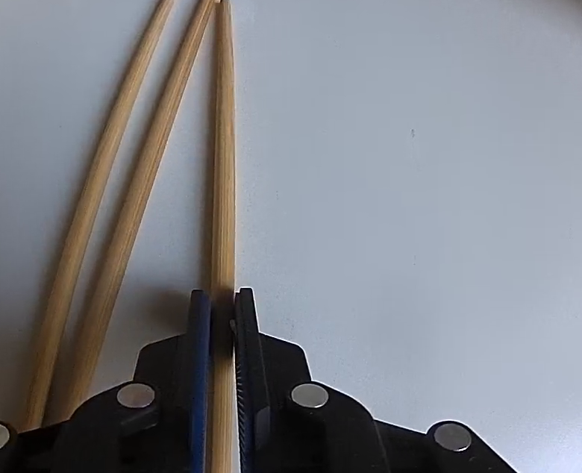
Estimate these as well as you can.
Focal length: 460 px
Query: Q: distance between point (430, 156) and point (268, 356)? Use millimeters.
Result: 98 mm
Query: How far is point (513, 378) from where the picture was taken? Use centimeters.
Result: 12.8 cm
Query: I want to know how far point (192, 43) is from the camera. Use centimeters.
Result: 16.8 cm
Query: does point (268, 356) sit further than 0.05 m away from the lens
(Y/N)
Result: Y
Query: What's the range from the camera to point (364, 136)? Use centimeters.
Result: 15.8 cm
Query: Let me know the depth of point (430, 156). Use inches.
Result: 6.2 in
